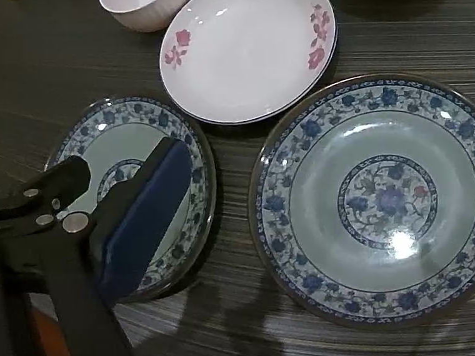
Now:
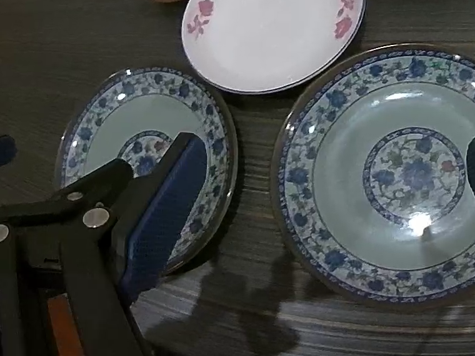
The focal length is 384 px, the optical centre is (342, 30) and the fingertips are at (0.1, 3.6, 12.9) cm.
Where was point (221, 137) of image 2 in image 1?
[200, 166]
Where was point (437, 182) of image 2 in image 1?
[410, 207]
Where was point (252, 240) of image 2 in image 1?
[232, 264]
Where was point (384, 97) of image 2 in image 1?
[356, 126]
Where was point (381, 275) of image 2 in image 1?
[357, 297]
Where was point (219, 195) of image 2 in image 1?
[200, 222]
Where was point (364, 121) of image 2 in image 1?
[338, 150]
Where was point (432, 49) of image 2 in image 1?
[403, 78]
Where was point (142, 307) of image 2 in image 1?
[128, 329]
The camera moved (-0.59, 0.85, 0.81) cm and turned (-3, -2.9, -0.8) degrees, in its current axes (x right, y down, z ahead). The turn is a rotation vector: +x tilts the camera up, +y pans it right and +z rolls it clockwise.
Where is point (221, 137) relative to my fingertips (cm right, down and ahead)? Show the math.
Same point in image 1: (200, 166)
Lens distortion: too large to triangulate
Depth by eye ≈ 27.6 cm
Right of the camera ≈ -9.2 cm
Down from the camera ≈ 8.2 cm
From the fingertips = (right, down, depth) - fingertips = (-9.2, 8.2, 27.6) - (0.1, 3.6, 12.9) = (-9.3, 4.6, 14.7) cm
If I closed now, would that point be between the fingertips? no
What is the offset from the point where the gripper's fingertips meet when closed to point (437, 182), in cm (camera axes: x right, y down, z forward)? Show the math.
Same point in image 1: (410, 207)
Lens distortion: too large to triangulate
Depth by eye ≈ 24.4 cm
Right of the camera ≈ 6.6 cm
Down from the camera ≈ 10.5 cm
From the fingertips = (right, down, depth) - fingertips = (6.6, 10.5, 24.4) - (0.1, 3.6, 12.9) = (6.5, 6.9, 11.5) cm
If I closed now, would that point be between the fingertips? no
